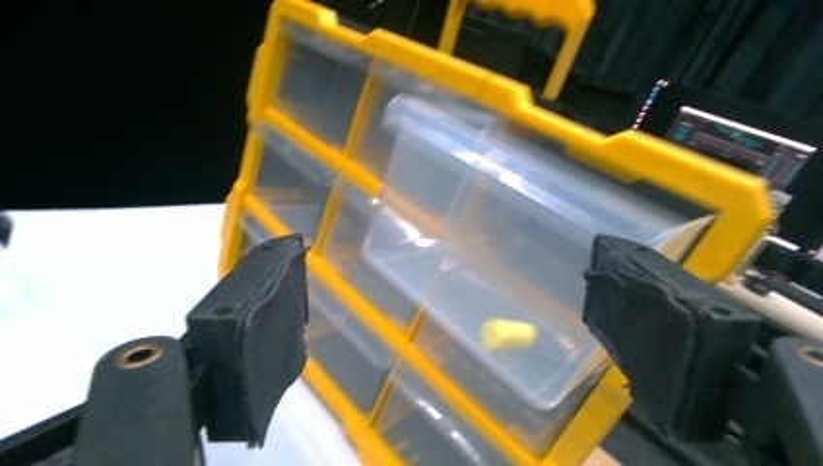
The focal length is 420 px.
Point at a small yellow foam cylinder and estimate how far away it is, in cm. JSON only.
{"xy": [503, 334], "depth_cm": 16.9}
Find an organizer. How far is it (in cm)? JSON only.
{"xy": [449, 193], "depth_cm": 18.1}
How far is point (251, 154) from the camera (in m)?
0.42
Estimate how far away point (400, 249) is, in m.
0.20
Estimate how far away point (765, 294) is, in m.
1.08
